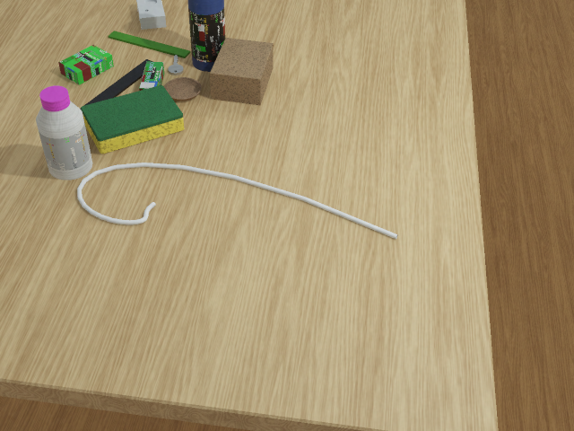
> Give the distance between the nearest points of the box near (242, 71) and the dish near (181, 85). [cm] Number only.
1.5
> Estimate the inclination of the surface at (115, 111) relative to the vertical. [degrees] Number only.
90
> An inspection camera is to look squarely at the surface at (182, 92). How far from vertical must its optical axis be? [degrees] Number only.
0
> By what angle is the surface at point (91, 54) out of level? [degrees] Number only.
0
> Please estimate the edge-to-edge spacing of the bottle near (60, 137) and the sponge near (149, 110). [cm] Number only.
1.3
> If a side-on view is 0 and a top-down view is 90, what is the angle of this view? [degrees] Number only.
45
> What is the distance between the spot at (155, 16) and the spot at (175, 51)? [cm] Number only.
7.8
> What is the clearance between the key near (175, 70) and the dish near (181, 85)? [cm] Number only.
1.8
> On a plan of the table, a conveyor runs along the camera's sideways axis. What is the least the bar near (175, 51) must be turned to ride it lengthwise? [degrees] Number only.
23
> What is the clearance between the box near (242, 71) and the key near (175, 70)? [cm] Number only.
5.3
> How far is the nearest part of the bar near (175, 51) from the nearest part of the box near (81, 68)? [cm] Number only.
4.9
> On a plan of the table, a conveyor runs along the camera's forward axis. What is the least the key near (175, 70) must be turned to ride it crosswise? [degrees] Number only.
76
